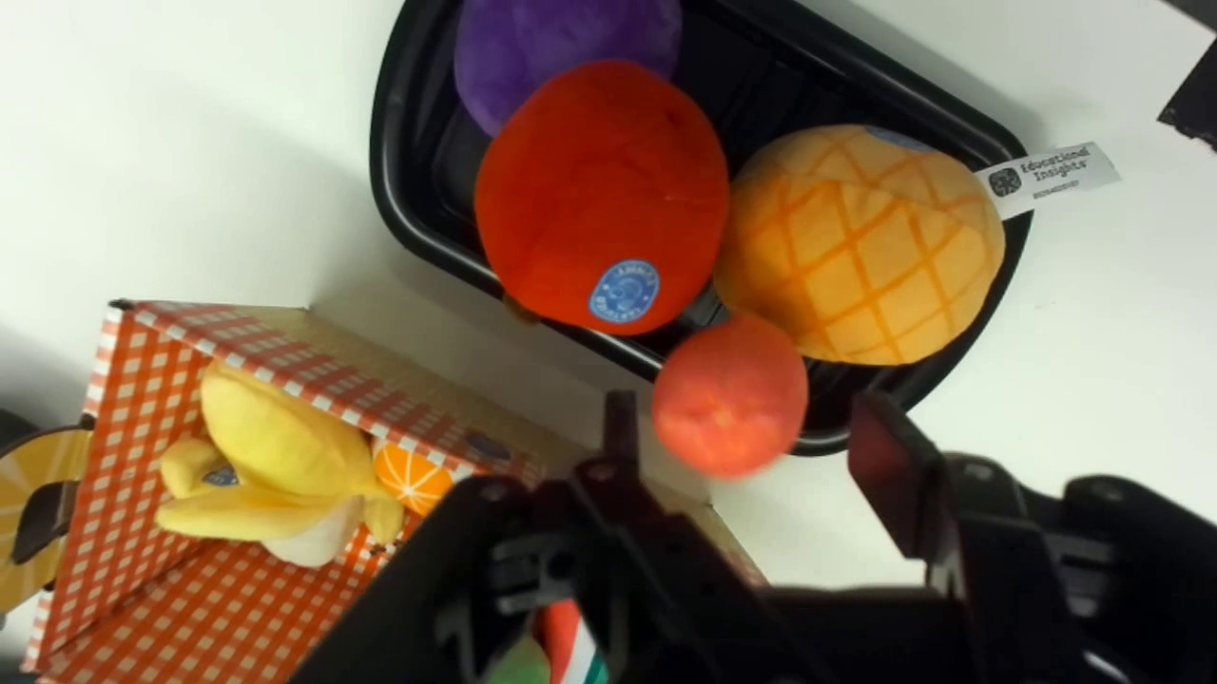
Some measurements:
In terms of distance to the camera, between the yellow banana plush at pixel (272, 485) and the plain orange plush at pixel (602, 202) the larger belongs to the yellow banana plush.
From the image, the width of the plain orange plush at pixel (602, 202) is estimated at 0.07 meters.
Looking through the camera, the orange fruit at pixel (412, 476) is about 0.30 meters away.
